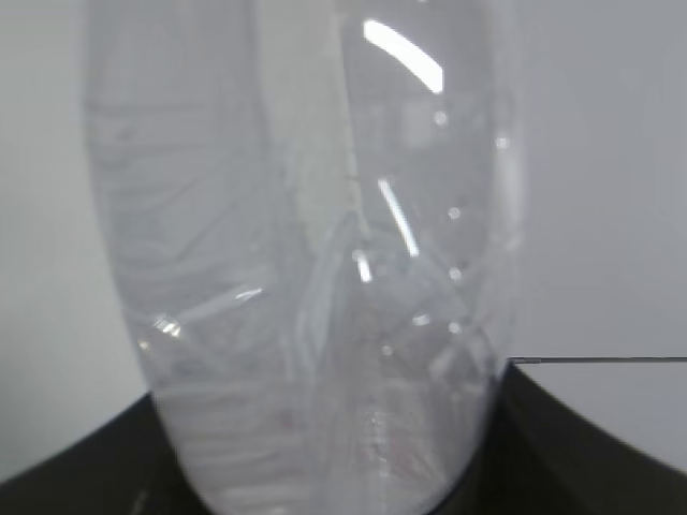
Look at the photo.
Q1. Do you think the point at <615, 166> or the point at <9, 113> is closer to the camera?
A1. The point at <9, 113>

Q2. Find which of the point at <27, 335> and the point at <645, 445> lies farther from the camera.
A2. The point at <645, 445>

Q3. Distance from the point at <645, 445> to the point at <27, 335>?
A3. 40.8 cm

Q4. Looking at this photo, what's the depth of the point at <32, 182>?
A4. 25.5 cm

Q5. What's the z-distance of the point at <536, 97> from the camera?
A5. 39.0 cm

